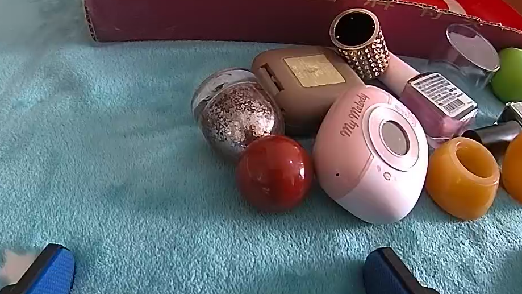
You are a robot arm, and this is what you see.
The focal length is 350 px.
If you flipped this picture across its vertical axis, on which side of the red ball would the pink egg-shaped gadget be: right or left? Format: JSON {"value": "left"}
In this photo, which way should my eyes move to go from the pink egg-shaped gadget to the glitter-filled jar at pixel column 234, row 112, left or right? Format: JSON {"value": "left"}
